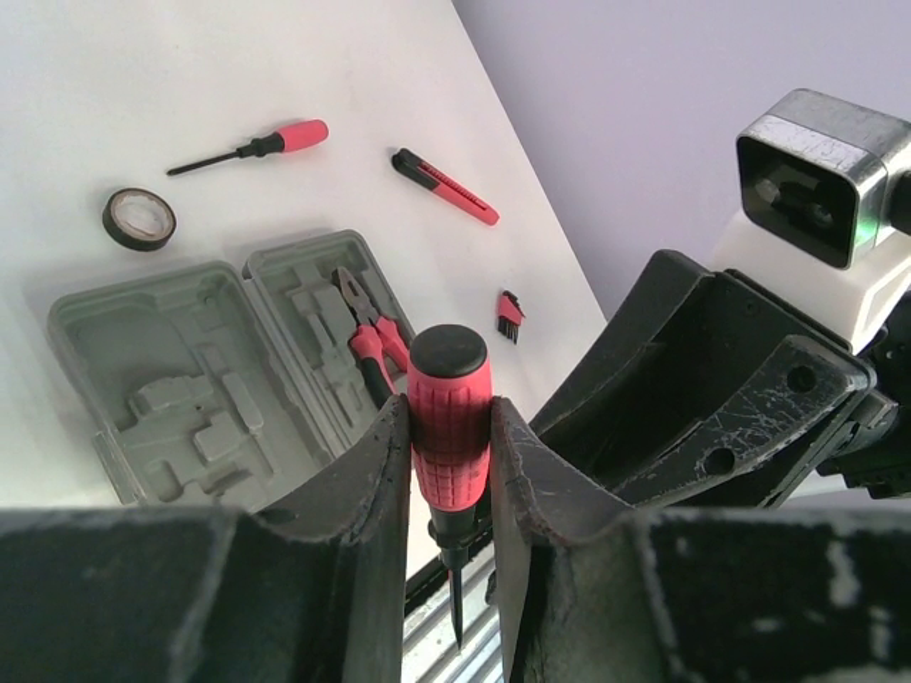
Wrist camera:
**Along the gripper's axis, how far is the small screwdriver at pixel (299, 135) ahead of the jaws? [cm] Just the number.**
37.1

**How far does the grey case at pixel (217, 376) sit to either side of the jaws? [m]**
left 0.158

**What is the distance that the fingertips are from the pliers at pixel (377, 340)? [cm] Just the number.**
31.4

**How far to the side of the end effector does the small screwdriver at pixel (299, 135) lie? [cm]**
left 13.7

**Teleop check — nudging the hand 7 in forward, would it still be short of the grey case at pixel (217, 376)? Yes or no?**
no

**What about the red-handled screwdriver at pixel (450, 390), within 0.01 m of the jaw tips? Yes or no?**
no

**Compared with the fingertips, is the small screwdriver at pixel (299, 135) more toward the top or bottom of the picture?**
top

